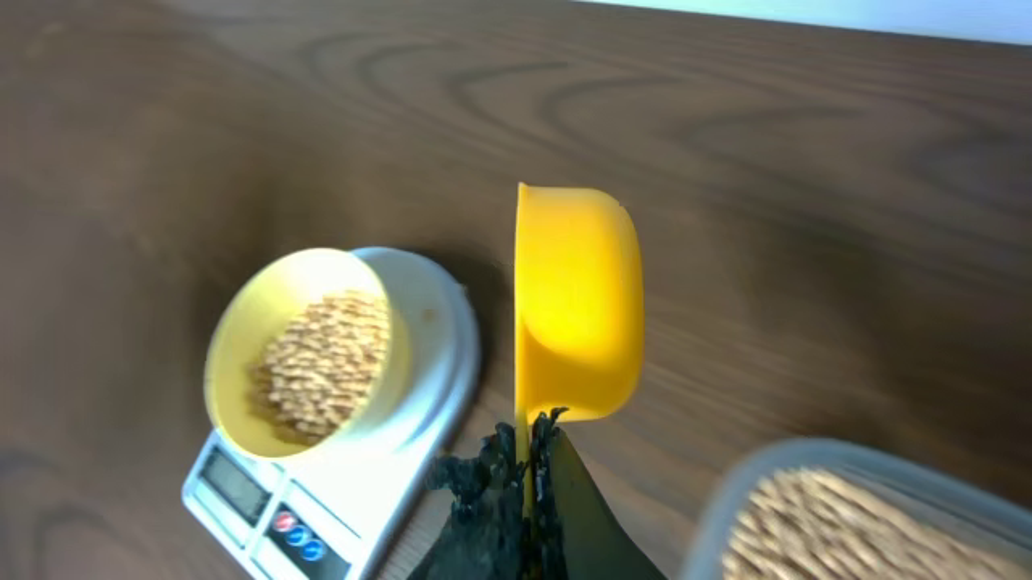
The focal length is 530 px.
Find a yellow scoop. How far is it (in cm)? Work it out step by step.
Location: (578, 256)
Edge pixels: (578, 189), (578, 419)
Size in the image = 419 - 189 = 230 px
Physical size ≈ 5.5 cm
Distance from the camera = focal length × physical size / size in the image = 530 × 5.5 / 230 = 12.7 cm
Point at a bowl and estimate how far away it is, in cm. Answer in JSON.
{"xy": [316, 273], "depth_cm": 32.3}
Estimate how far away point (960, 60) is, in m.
0.318
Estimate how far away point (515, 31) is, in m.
0.452
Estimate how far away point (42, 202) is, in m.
0.589
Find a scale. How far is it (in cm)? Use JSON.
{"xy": [302, 516], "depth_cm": 31.7}
